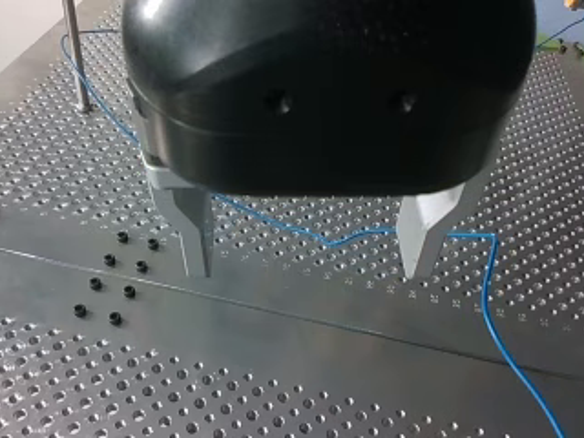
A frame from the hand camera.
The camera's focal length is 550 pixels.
Compute the norm of the vector from the point at column 400, row 46 to the table located at column 39, row 364. Report lengths in inches. Return JSON.
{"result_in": 16.5}
Compute the norm of the vector from the black screws located at column 128, row 292 to the upright post located at column 75, row 55. Report lengths in inches. Return JSON.
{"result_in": 11.9}
Compute the norm of the vector from the point at column 513, row 135 to the point at column 166, row 272. Report lengths in inches. Return JSON.
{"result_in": 19.6}
Compute the norm of the vector from the point at column 247, row 214 to the point at column 183, row 398. Report lengths in inches. Return JSON.
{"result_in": 8.4}
Compute the norm of the vector from the point at column 464, row 415 to the point at column 108, row 312. Report lengths in inches. Return JSON.
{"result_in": 11.7}
Depth ordering question: the table located at column 39, row 364 in front of the upright post located at column 75, row 55 relative to the camera? Return JSON.
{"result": true}
For the point at column 513, row 135 and the point at column 247, row 214, how much farther from the camera is the first, in inches? Return JSON.
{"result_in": 7.0}
Does the point at column 400, row 46 or the black screws located at column 128, row 292 sit farther from the camera? Return JSON.
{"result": "black screws located at column 128, row 292"}
